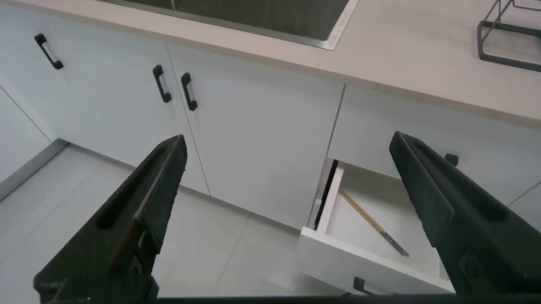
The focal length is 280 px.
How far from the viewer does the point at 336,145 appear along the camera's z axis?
2.067 feet

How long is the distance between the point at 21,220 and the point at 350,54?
135.7cm

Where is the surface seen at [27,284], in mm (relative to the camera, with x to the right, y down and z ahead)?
(-830, 464, 984)

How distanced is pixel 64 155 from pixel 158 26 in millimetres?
1049

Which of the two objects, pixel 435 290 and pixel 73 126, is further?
pixel 73 126

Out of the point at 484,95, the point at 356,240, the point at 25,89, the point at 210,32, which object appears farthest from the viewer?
the point at 25,89

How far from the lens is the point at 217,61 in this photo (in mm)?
578

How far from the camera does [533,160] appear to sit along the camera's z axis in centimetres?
47.5

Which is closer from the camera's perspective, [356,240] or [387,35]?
[387,35]

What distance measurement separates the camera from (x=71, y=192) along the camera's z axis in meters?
1.193

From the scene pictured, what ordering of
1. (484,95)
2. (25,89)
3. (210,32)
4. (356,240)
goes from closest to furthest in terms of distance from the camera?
(484,95)
(210,32)
(356,240)
(25,89)

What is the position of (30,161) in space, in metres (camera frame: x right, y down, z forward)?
(-1.004, 0.043, 1.202)

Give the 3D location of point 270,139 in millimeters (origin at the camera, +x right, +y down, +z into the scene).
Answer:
(11, -31, 700)

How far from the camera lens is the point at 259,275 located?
1010 mm

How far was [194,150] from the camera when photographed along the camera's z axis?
874 millimetres

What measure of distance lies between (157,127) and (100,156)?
0.629 m

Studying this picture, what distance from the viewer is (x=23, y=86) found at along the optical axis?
3.301 feet

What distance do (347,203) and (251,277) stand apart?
18.56 inches

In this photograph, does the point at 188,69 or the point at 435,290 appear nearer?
the point at 435,290

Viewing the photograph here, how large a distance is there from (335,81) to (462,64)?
24.8 centimetres

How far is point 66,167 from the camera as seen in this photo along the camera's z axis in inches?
49.85

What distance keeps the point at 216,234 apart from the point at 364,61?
2.787 ft

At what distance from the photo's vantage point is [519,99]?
451 mm
